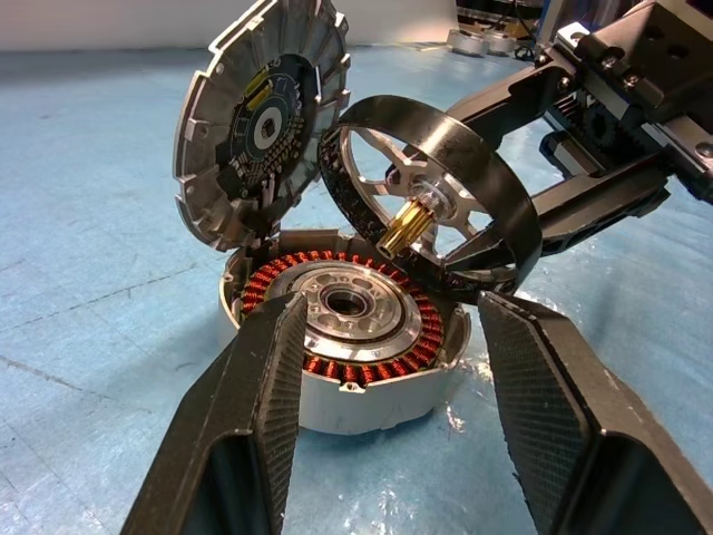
Which is more close to camera, the motor housing at [359, 313] or the spot at pixel [144, 254]? The motor housing at [359, 313]
Is the spot at pixel [683, 410] at less than 80 millimeters from the camera? Yes or no? No
What's the depth to the spot at pixel [631, 169]? 133 millimeters
Is it the case that the spot at pixel [232, 149] lies farther from the camera than the spot at pixel [129, 260]? Yes or no? No
quick check: the spot at pixel [58, 254] or the spot at pixel [295, 164] closer to cam? The spot at pixel [295, 164]
Distance, the motor housing at [359, 313] to the spot at pixel [683, 410]? 149 millimeters
